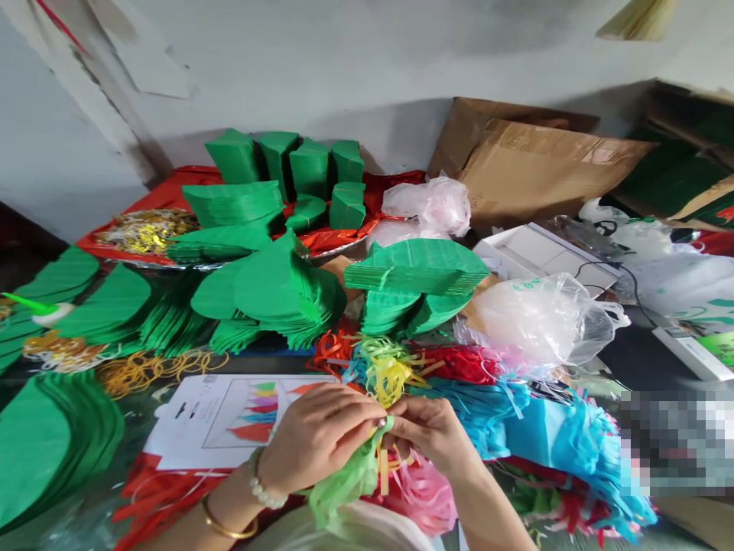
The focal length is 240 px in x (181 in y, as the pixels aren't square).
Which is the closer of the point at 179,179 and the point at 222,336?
the point at 222,336

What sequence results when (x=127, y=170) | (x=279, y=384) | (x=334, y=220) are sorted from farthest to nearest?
(x=127, y=170), (x=334, y=220), (x=279, y=384)

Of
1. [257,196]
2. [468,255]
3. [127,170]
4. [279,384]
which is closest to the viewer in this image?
[468,255]

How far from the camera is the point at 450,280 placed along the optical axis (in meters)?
0.41

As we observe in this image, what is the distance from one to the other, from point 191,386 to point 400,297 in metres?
0.47

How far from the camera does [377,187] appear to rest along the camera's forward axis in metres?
1.02

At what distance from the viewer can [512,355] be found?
48.5 centimetres

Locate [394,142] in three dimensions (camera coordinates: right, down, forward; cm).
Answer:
(10.5, -66.8, 91.2)

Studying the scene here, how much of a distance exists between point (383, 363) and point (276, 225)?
65.0cm

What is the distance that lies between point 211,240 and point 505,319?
2.467ft

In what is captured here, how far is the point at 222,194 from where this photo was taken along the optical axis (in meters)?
0.61

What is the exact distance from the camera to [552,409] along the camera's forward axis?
0.41 metres

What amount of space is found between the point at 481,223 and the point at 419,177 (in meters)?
0.39

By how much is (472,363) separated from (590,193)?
905 mm

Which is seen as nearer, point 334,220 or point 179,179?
point 334,220

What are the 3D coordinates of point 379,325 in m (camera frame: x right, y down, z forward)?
(0.027, 0.138, 0.501)

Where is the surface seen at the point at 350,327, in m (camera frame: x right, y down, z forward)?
(-0.040, 0.171, 0.598)

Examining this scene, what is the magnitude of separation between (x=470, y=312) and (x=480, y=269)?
203 millimetres

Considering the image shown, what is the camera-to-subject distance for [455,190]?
2.208 ft

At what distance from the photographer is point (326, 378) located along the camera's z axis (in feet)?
1.67

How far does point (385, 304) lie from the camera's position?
43.7 cm

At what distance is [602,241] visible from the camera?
0.88m

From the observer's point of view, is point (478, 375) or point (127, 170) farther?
point (127, 170)
